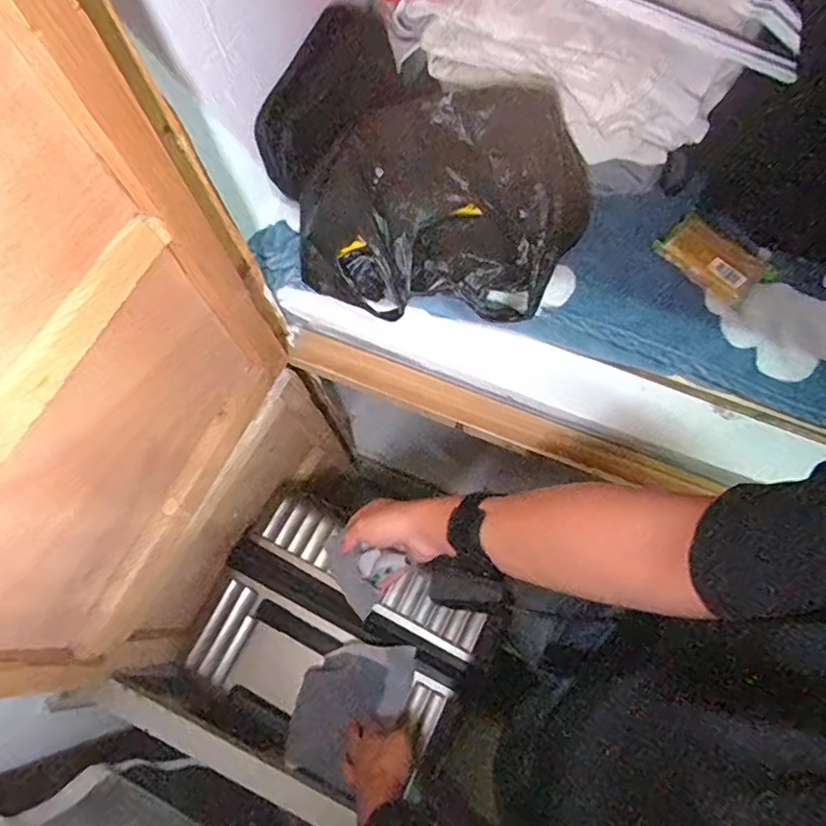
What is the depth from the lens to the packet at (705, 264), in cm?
59.6
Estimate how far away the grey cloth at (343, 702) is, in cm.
68.7
